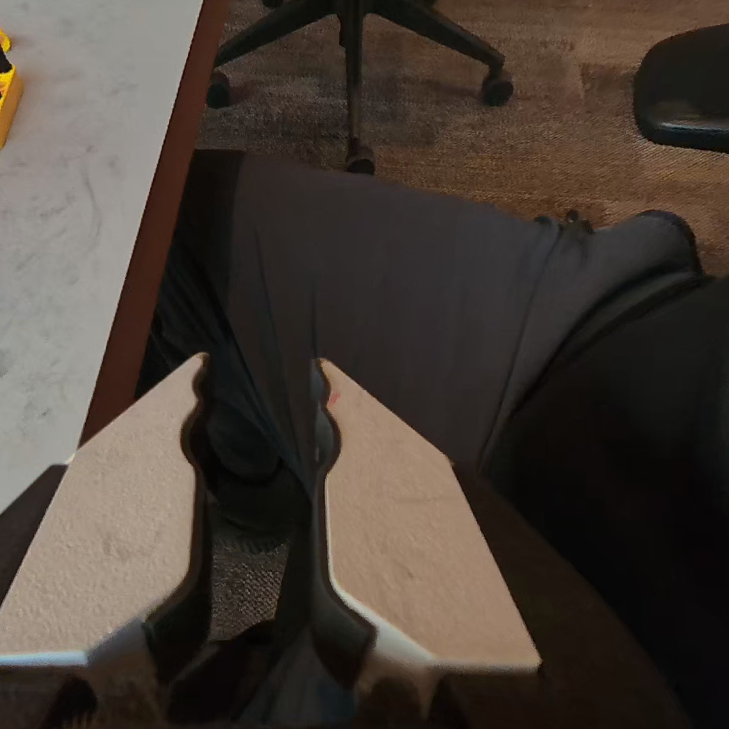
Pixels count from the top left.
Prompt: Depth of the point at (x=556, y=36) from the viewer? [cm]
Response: about 146.2 centimetres

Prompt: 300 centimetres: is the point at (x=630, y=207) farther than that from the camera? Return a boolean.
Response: false

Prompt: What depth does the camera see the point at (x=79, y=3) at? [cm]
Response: about 22.3 centimetres

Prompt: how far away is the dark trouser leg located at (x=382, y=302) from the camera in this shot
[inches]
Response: about 11.2 inches

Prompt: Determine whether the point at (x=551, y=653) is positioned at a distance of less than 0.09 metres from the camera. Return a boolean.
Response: true

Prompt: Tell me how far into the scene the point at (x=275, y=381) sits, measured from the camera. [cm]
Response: about 27.9 centimetres

